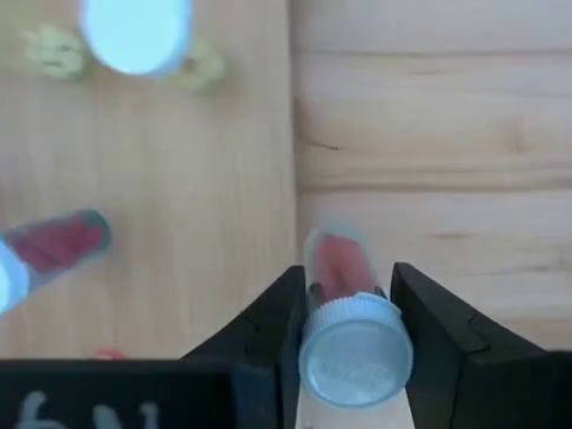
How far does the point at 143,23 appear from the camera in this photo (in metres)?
0.101

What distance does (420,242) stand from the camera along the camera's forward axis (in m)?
0.216

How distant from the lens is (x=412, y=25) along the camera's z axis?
0.196 meters

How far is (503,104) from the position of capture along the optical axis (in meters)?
0.200

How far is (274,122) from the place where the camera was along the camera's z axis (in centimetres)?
16.8

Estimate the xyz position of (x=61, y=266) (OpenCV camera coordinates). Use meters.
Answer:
(-0.083, 0.019, 0.146)

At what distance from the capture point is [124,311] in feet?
0.627

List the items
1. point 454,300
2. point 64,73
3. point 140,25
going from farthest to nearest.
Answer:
point 64,73
point 140,25
point 454,300

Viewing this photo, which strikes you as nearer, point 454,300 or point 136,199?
point 454,300

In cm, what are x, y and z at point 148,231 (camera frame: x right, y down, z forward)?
(-6.4, 0.8, 18.2)

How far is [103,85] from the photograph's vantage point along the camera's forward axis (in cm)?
17.1

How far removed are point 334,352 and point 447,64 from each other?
0.177m

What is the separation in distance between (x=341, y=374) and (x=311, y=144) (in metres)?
0.150

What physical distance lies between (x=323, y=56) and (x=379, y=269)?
12.1cm

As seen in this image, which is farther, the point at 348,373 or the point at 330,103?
the point at 330,103

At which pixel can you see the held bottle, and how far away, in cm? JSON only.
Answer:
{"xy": [348, 321], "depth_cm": 7.7}

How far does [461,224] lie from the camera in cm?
21.3

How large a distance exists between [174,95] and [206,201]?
0.157ft
